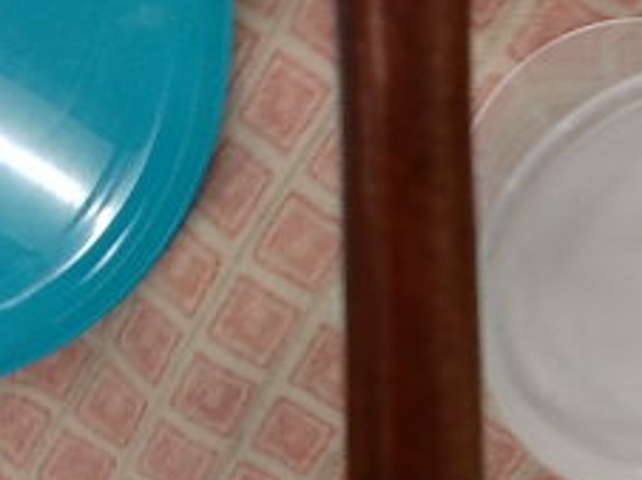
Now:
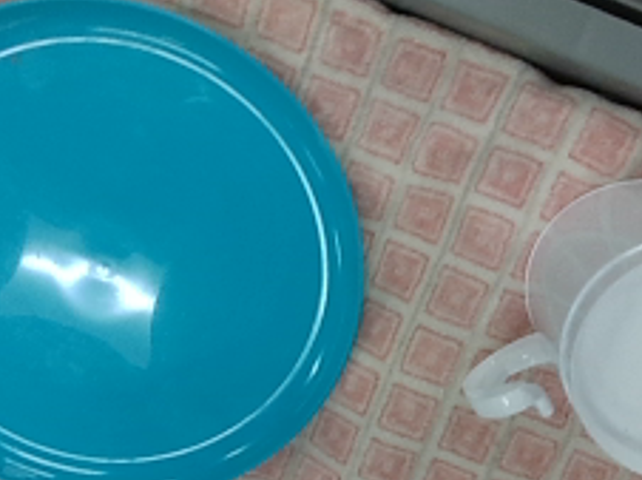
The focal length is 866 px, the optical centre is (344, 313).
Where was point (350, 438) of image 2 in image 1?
[168, 349]
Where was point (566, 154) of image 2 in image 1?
out of view
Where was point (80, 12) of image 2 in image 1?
out of view
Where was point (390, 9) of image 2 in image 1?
out of view
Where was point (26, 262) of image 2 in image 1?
out of view
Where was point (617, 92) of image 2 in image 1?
out of view
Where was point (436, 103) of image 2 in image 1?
out of view
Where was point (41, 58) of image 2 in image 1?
out of view
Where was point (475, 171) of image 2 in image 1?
out of view
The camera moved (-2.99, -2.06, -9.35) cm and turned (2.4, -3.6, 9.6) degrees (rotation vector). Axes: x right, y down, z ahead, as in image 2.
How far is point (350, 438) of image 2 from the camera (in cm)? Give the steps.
Same point in image 1: (168, 349)
Lens distortion: small
Without the rotation = (168, 349) rotated by (-2.4, 3.6, -9.6) degrees = (235, 409)
Shift in x = 235 - 350 = -115 px
Pixels from centre = 235 - 344 = -109 px
Depth = (focal length * move right - pixels from centre * move ahead) / shift = (866 * (-2.99) - (-109) * (-9.35)) / (-115) = (-2589.34 - 1019.15) / (-115) = -3608.49 / (-115) = 31.4 cm
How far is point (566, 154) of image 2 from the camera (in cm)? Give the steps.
Same point in image 1: out of view, so can't triangulate
Depth by eye ≈ 27.9 cm
